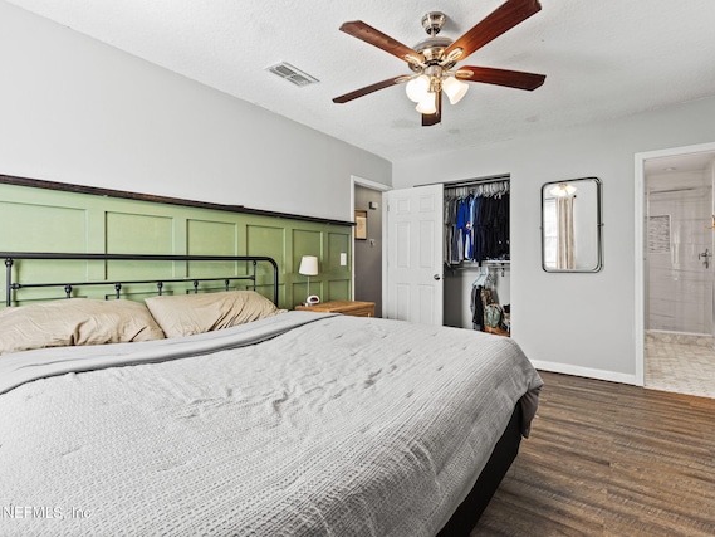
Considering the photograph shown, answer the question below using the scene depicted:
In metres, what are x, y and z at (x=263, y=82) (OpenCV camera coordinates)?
(-0.73, -1.44, 2.87)

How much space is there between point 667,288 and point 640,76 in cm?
441

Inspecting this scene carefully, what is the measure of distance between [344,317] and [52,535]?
6.75 feet

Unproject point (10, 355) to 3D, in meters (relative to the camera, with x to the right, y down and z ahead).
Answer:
(-1.46, 0.36, 1.55)

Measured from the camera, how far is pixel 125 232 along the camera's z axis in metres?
2.43

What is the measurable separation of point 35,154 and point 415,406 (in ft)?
8.05

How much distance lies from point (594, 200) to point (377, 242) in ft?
8.66

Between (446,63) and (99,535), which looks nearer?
(99,535)

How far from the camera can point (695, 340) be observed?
17.3ft

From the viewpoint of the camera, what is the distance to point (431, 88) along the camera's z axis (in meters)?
2.24

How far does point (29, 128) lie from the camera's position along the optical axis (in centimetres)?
206

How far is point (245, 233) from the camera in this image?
3.19 meters

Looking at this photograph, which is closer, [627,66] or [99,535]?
[99,535]

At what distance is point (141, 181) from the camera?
8.30 ft

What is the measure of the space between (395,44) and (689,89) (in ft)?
9.18

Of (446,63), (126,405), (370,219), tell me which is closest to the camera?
(126,405)

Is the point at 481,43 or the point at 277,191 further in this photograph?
the point at 277,191

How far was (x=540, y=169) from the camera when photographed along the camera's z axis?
13.4ft

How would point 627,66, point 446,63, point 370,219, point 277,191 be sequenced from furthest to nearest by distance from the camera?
point 370,219, point 277,191, point 627,66, point 446,63

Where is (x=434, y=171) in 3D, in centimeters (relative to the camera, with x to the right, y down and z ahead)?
(99, -126, 483)

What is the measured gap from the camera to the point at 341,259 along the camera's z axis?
14.1 feet

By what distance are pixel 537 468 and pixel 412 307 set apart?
2808 millimetres

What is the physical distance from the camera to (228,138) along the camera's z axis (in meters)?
3.07
